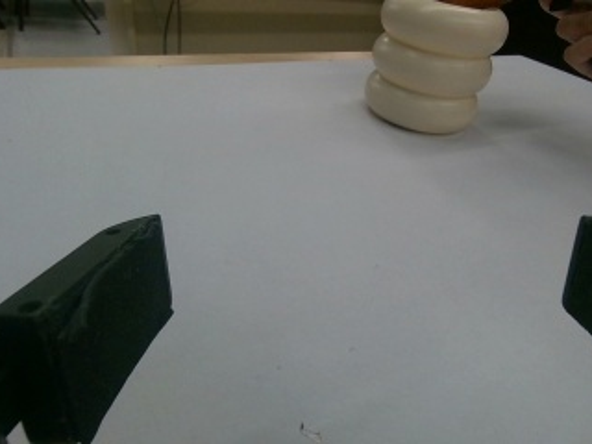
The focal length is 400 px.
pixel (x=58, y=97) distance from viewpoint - 31.7 cm
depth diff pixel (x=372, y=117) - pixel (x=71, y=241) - 16.2 cm
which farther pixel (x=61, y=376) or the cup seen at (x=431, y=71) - The cup seen at (x=431, y=71)
